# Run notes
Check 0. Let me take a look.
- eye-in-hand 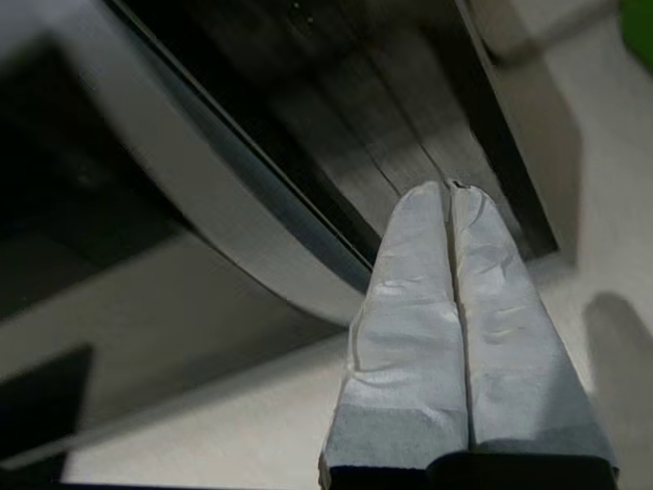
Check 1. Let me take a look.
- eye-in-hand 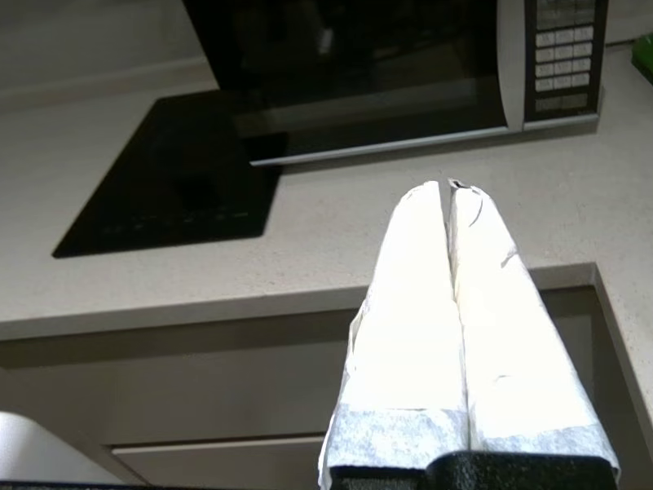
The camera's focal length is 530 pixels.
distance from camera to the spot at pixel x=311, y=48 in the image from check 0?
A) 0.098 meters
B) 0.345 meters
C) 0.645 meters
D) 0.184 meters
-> D
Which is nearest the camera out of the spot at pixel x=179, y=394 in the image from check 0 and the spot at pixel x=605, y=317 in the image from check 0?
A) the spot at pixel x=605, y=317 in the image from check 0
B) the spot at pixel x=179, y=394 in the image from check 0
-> A
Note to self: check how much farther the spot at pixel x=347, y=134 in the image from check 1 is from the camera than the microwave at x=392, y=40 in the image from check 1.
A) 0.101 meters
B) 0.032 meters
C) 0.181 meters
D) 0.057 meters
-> A
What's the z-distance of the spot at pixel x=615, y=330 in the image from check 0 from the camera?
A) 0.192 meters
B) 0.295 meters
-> B
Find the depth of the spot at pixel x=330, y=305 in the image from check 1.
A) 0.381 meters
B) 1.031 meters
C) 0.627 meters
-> C
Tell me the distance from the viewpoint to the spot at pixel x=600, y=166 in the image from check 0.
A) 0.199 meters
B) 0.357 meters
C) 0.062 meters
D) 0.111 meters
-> B
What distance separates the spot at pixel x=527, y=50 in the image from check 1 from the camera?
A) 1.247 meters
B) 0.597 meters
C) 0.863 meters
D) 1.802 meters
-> B
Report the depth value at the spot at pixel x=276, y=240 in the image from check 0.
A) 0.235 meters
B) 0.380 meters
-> A
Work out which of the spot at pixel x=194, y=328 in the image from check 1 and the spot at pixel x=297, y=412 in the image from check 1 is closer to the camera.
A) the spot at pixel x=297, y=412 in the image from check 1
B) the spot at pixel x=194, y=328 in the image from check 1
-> B
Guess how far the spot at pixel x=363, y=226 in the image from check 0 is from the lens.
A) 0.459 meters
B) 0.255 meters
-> B
